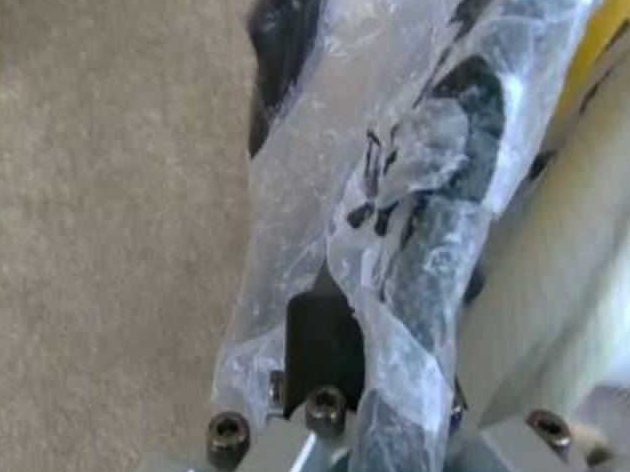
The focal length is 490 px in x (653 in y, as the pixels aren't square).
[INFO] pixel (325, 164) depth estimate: 16.9 cm
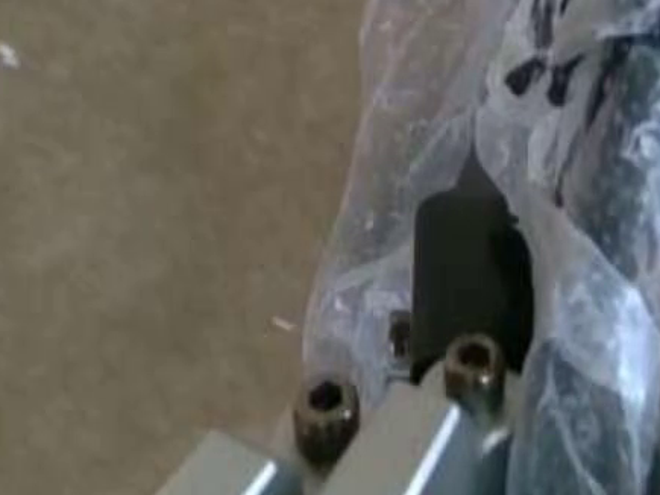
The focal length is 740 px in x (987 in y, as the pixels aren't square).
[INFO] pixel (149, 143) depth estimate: 49.8 cm
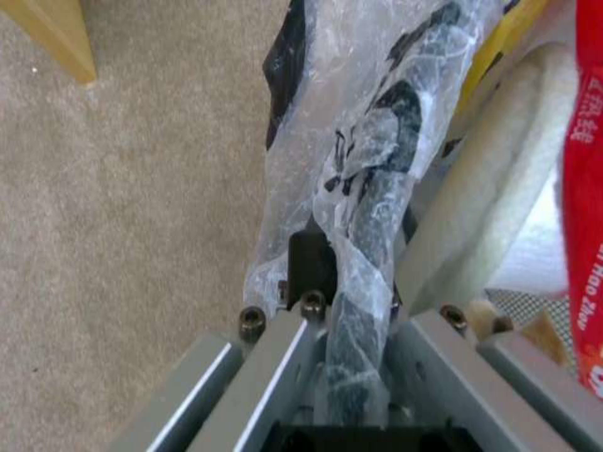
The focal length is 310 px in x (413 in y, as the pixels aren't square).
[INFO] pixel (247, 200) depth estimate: 45.3 cm
